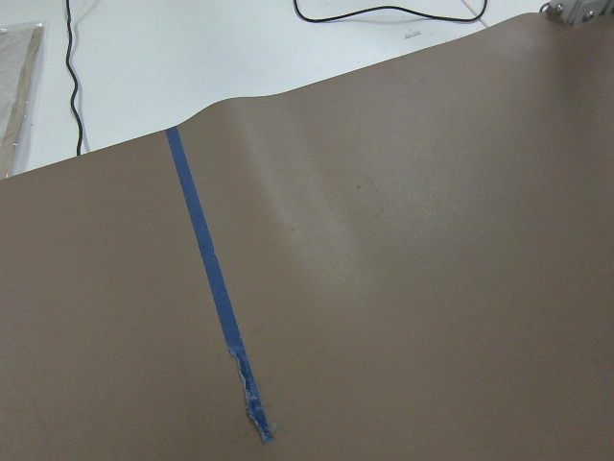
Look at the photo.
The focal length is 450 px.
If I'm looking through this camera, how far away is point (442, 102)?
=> The depth is 375 mm.
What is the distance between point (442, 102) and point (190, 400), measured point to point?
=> I get 299 mm.
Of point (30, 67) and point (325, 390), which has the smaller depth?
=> Point (325, 390) is closer.
